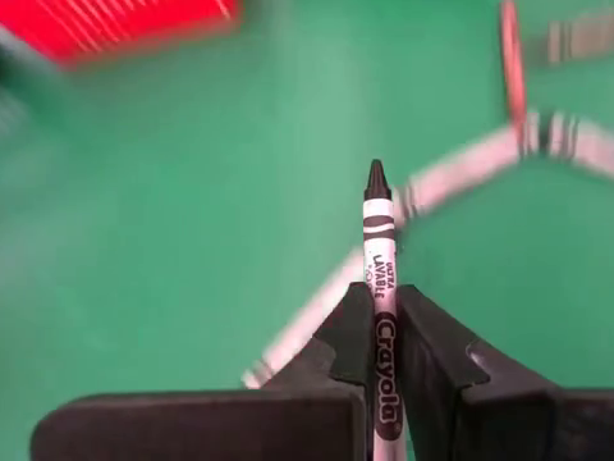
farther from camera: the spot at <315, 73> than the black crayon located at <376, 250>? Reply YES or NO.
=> YES
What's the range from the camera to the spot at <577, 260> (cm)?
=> 14.5 cm from the camera.
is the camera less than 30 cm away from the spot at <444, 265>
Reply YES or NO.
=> YES
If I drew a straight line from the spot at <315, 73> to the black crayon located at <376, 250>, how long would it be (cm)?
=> I'd say 14.4 cm.
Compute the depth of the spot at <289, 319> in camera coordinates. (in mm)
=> 154 mm, roughly.
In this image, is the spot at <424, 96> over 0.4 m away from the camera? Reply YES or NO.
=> NO
